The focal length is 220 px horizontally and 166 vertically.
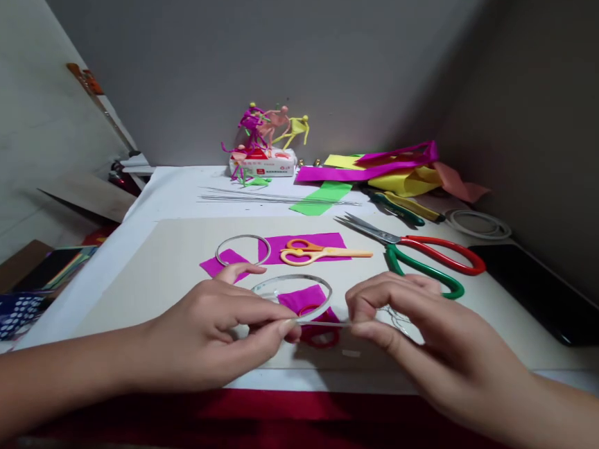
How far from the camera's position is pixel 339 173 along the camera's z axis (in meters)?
0.507

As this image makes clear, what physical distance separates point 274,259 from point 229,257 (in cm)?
6.8

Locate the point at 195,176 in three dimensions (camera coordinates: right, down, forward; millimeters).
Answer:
(-278, -168, 548)

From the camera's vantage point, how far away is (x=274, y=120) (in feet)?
1.520

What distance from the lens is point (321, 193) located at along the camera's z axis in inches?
19.41

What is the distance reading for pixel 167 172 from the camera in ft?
1.881

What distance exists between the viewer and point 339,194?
487mm

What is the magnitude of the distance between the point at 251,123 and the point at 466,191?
0.459 m

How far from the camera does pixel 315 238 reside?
357 mm

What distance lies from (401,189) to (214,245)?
0.401m

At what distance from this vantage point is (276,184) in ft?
1.723

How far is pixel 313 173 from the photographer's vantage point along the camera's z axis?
524 mm

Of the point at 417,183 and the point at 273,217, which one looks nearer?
the point at 273,217

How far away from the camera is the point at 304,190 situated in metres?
0.503

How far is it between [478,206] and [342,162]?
0.307 metres

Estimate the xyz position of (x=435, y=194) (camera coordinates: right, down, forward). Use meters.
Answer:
(0.292, -0.087, 0.498)

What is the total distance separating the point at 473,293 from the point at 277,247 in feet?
0.856

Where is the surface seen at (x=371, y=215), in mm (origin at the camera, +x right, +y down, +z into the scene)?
(136, -23, 429)

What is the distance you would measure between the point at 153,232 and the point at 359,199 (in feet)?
1.347
